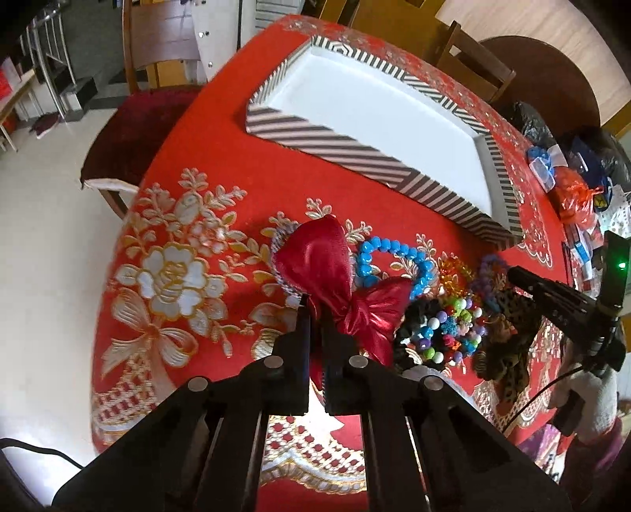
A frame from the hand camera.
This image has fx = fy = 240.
Between the surface at [133, 290] and the surface at [183, 189], which is at greater depth?
Answer:
The surface at [183, 189] is more distant.
Compare the surface at [349, 431] with the surface at [418, 297]: which one is closer to the camera?
Answer:
Going with the surface at [349, 431].
i need the depth for the surface at [223, 360]
Use cm.
Answer:
It's about 13.6 cm away.
Estimate the distance between the camera and the surface at [208, 119]. Use cm.
Answer:
The surface at [208, 119] sits about 19.0 cm away.
How far apart, point to point, are the surface at [418, 297] and the surface at [208, 119]? Use cm.
Answer:
24.8 cm or so.
